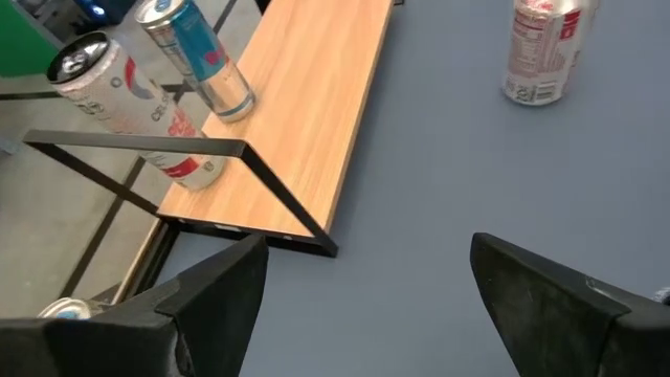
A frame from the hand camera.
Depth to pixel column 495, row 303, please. 3.6 inches
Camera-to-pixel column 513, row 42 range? 12.4 inches
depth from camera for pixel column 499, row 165 13.4 inches
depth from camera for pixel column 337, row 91 15.5 inches
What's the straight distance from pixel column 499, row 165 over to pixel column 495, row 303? 11.1 inches
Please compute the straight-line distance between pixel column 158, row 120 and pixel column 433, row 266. 10.8 inches
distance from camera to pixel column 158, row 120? 11.4 inches
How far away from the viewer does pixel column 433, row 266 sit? 12.1 inches
